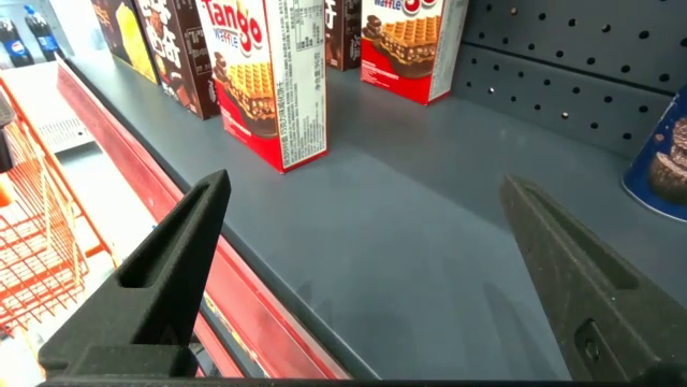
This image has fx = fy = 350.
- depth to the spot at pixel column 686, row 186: 0.192 metres
